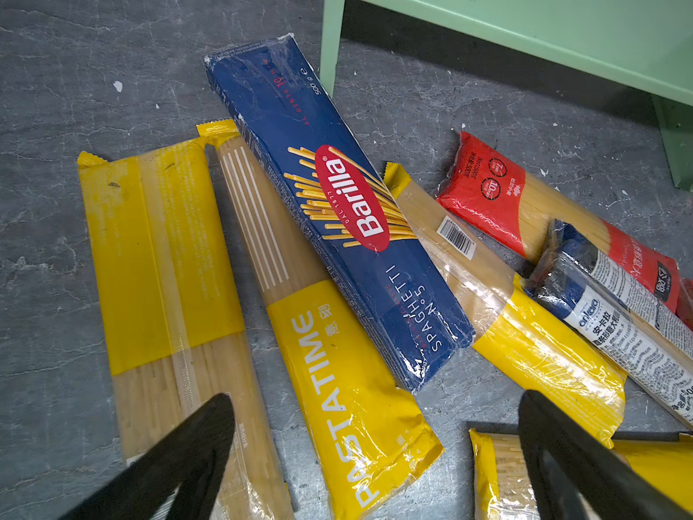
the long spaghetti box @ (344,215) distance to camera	21 centimeters.
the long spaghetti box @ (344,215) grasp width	7 centimeters.
